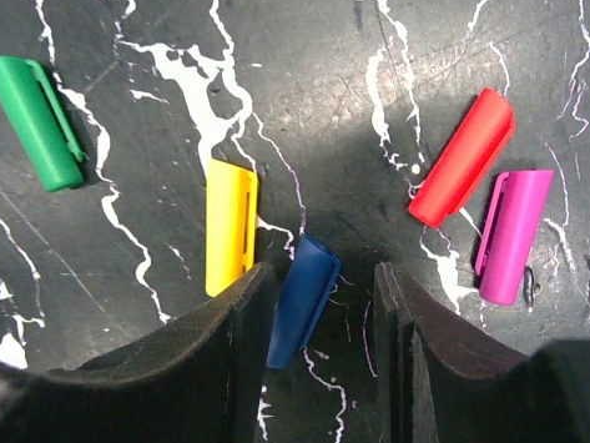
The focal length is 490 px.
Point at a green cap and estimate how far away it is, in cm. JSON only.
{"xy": [31, 119], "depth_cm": 14.3}
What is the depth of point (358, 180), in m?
0.152
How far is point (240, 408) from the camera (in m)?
0.095
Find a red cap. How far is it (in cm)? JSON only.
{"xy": [462, 156], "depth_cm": 14.0}
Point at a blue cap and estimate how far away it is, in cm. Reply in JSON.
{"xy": [302, 301], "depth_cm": 15.2}
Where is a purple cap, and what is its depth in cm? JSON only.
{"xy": [514, 235], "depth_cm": 14.2}
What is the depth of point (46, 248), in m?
0.159
